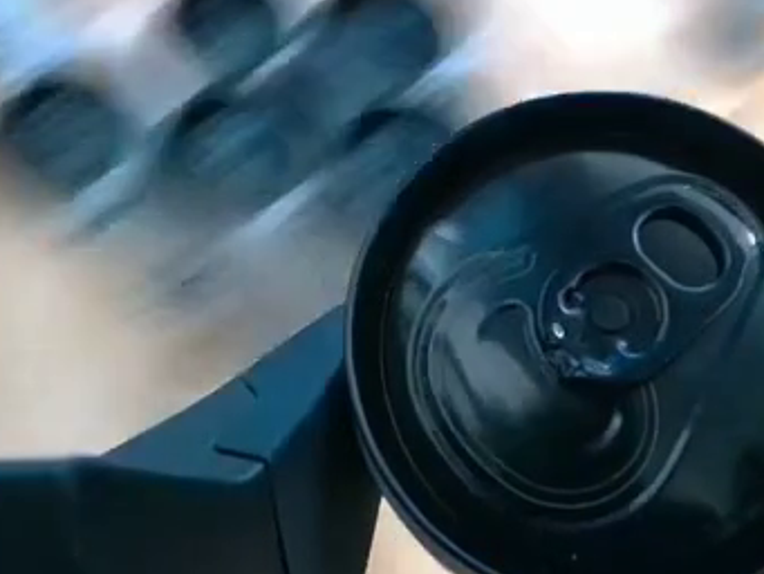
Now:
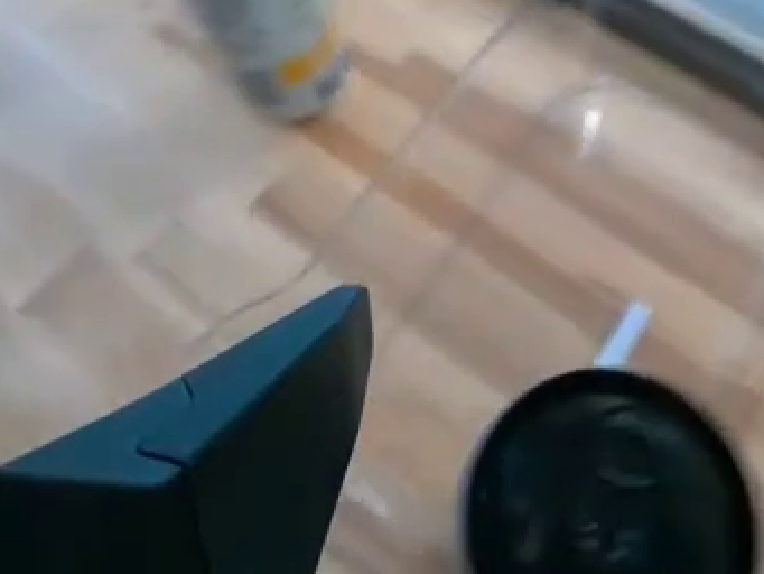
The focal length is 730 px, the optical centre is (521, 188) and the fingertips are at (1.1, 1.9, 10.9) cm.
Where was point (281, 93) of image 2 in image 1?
[748, 48]
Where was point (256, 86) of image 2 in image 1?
[735, 42]
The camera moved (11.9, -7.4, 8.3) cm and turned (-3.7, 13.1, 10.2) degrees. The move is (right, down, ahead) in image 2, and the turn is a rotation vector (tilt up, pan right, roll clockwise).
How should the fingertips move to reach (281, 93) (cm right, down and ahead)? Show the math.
In image 1: (748, 48)
Lens distortion: small
With the camera's turn undone = (748, 48) rotated by (3.7, -13.1, -10.2) degrees = (546, -18)
Parallax in x = 546 - 281 = 265 px
Pixels from centre = 546 - 521 = 25 px
Depth = (focal length · move right - pixels from centre · move ahead) / parallax = (730 · 11.9 - 25 · 8.3) / 265 = (8687 - 207.5) / 265 = 8479.5 / 265 = 32.0 cm
Right of the camera = (x - centre x) · depth / focal length = (281 - 521) · 32.0 / 730 = -10.5 cm
Down from the camera = (y - centre y) · depth / focal length = (93 - 188) · 32.0 / 730 = -4.2 cm
From the fingertips = (right, down, depth) - fingertips = (-10.5, -4.2, 32.0) - (1.1, 1.9, 10.9) = (-11.6, -6.1, 21.1) cm
Would the fingertips close on that exact spot? no
